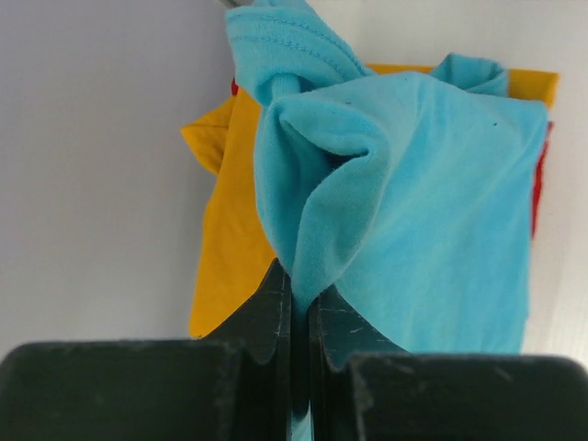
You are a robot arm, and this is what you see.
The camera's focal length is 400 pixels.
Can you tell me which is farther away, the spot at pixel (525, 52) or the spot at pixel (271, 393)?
spot at pixel (525, 52)
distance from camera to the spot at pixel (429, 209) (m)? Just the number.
0.185
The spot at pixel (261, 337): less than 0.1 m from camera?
Yes
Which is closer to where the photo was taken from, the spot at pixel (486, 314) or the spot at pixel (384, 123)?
spot at pixel (384, 123)
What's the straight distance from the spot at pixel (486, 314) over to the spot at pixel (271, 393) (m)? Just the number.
0.222
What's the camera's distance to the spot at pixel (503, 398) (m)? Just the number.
0.030
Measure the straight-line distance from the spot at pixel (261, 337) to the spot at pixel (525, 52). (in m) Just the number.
0.337
